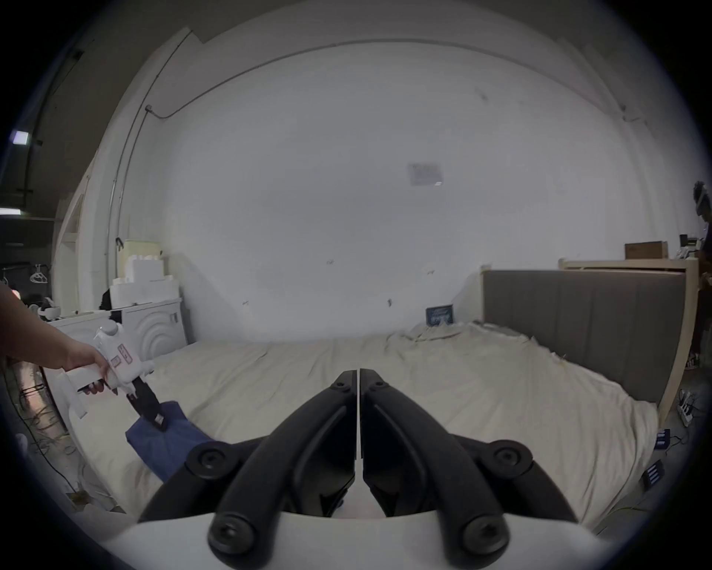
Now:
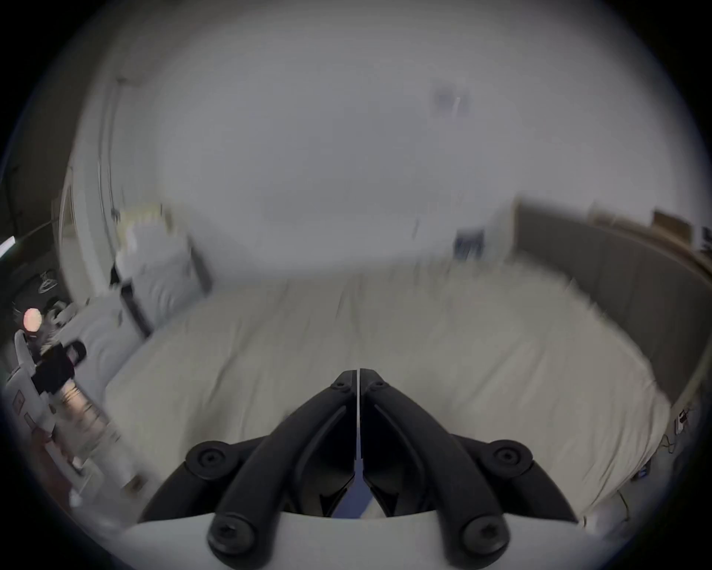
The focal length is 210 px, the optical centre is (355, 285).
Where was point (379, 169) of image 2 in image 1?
[358, 249]
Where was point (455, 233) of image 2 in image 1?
[425, 312]
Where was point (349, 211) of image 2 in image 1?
[330, 286]
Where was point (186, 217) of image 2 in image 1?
[182, 270]
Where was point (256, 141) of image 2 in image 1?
[255, 213]
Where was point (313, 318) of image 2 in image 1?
[288, 375]
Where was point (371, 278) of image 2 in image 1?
[345, 346]
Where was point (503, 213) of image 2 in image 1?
[471, 284]
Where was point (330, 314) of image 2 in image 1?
[304, 373]
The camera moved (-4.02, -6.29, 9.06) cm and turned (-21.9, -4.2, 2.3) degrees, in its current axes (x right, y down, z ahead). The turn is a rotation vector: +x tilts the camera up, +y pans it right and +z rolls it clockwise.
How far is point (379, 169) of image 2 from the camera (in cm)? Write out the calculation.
Same point in image 1: (358, 249)
Lens distortion: too large to triangulate
Estimated depth ≈ 100.3 cm
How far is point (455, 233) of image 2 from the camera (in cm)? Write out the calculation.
Same point in image 1: (425, 312)
Lens distortion: too large to triangulate
Estimated depth ≈ 108.2 cm
